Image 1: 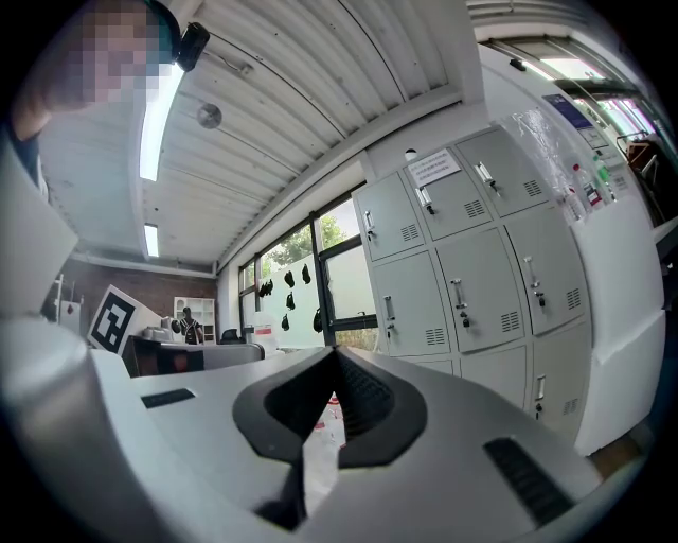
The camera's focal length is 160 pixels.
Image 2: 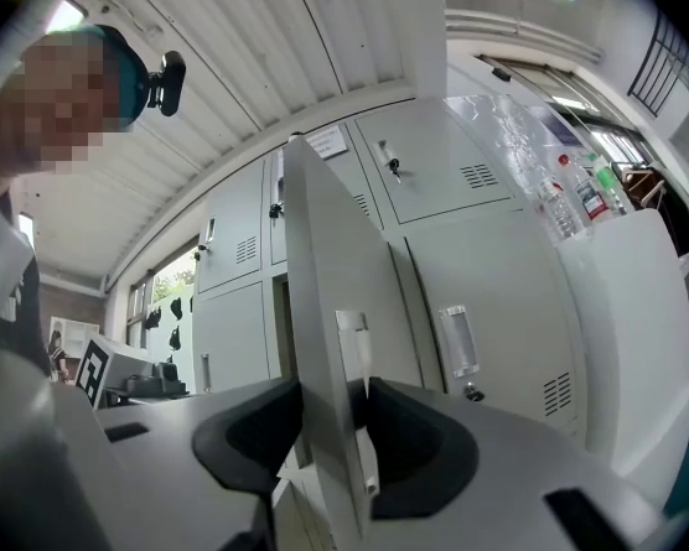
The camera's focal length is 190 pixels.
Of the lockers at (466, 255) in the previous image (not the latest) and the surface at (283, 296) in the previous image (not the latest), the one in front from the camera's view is the lockers at (466, 255) in the previous image (not the latest).
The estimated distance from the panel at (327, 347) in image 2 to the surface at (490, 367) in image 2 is 31 cm.
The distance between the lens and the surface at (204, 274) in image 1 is 342 cm.
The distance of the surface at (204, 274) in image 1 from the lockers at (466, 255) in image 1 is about 490 cm.
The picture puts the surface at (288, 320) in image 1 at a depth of 226 cm.
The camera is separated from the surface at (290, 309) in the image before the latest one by 225 cm.
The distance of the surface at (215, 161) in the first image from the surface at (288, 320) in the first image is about 228 cm.
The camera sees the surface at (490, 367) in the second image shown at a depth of 24 cm.
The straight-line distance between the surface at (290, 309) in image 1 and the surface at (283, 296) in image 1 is 28 cm.
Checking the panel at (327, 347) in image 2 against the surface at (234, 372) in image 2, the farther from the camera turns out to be the surface at (234, 372) in image 2.
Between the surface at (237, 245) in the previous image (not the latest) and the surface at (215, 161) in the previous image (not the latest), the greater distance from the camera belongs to the surface at (237, 245) in the previous image (not the latest).
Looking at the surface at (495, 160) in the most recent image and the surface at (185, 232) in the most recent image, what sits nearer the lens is the surface at (495, 160) in the most recent image.
